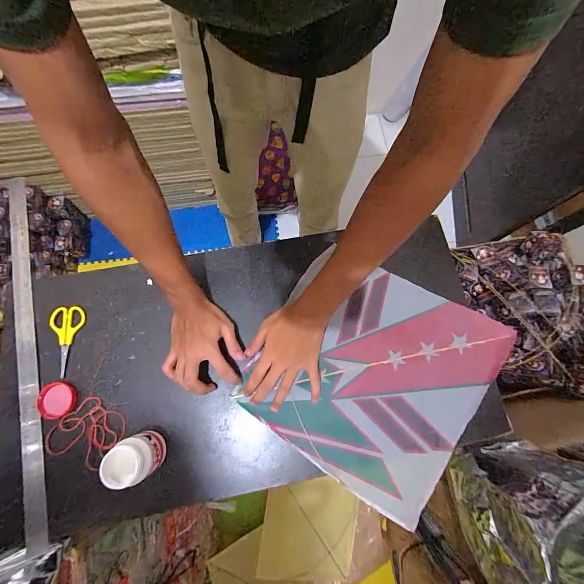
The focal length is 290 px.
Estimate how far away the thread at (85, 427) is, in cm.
45.3
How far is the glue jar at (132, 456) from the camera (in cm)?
41.0
